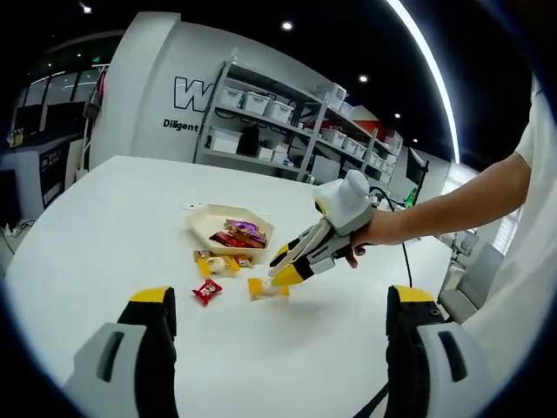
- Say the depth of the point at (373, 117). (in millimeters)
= 3982
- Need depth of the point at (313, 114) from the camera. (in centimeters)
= 295.0
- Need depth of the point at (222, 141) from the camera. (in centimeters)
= 208.9
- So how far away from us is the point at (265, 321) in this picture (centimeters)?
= 24.3
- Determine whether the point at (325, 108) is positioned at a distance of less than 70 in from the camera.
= No
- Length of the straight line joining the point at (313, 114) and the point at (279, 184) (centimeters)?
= 243.1
